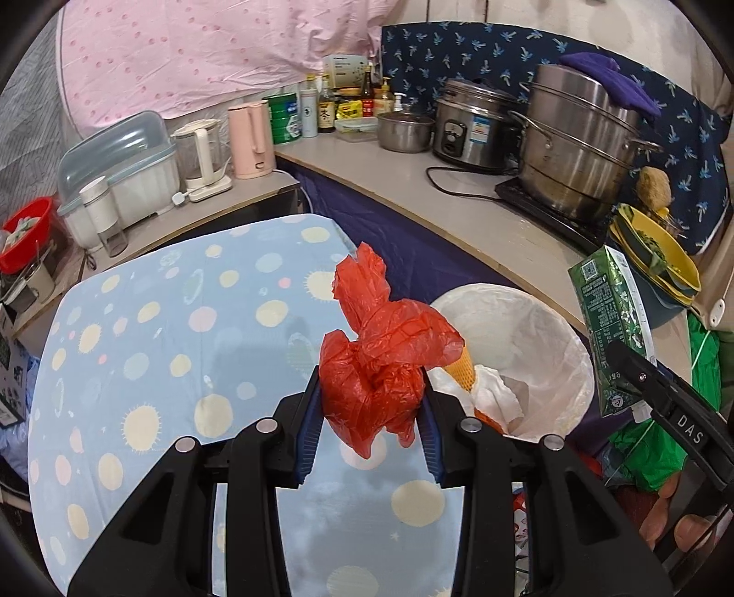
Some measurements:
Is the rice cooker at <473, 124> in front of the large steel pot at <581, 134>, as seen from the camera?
nope
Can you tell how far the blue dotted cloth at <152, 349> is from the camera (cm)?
31.0 centimetres
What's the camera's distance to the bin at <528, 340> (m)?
0.416 metres
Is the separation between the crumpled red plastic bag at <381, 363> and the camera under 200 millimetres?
yep
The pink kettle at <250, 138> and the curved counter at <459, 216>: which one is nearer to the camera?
the curved counter
